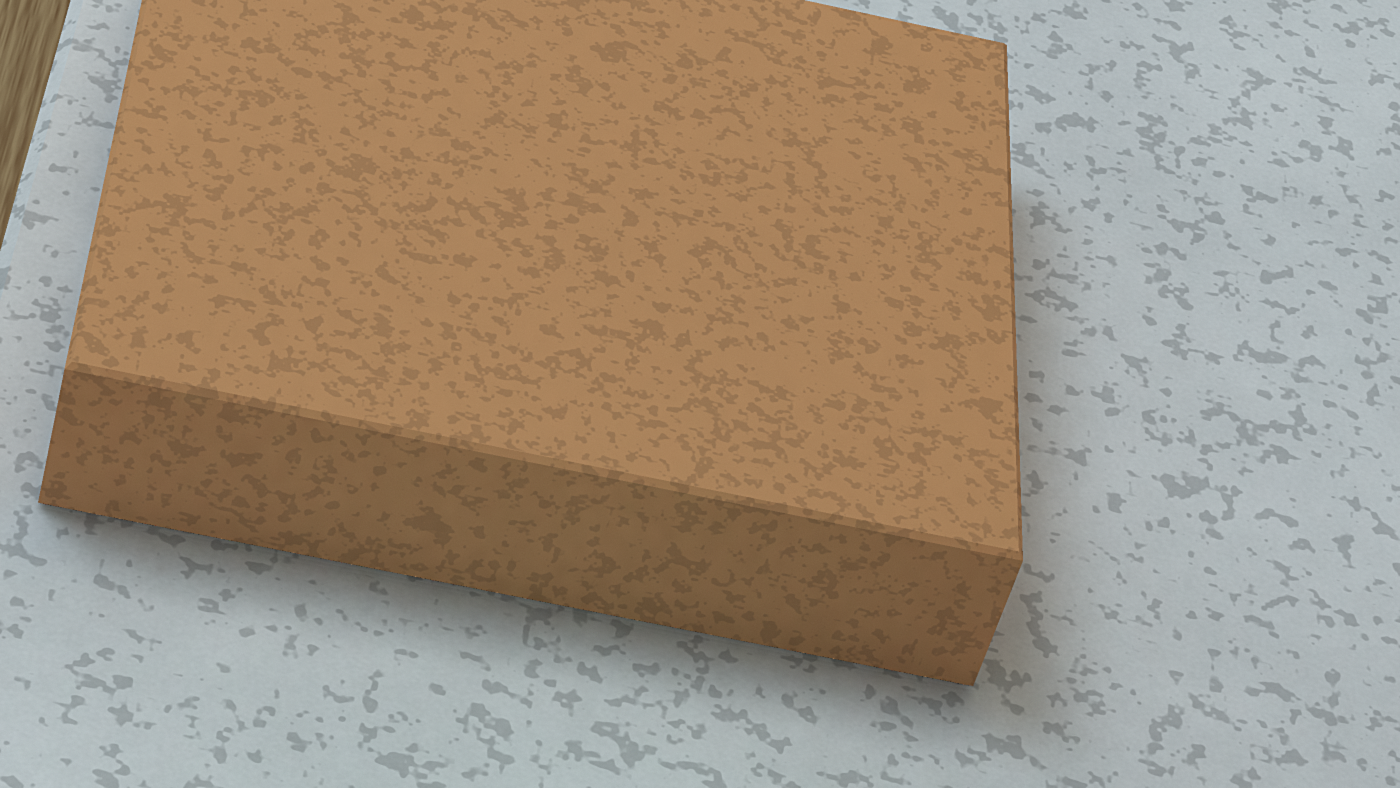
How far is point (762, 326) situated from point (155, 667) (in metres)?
0.10

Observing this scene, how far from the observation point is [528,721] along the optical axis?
60.0 centimetres

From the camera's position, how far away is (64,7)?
181.3 centimetres

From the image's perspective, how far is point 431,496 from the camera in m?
0.60

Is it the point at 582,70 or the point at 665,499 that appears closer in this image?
the point at 665,499

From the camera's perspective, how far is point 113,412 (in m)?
0.60

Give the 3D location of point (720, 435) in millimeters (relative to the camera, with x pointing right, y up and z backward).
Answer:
(3, -6, -612)

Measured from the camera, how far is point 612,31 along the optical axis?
0.67 m

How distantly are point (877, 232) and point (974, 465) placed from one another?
0.157 feet

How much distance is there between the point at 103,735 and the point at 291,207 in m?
0.09

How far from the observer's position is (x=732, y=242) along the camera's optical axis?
643 mm

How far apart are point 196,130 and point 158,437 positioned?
0.177 feet

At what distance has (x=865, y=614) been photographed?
2.022 feet

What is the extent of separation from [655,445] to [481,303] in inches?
1.31

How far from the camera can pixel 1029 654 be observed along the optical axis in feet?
2.08

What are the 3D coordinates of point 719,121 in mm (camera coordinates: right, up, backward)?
(3, 40, -663)

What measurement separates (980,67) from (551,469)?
12.2 cm

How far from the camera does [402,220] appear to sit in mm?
629

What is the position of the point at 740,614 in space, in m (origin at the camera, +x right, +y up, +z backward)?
(0.005, -0.030, -0.617)
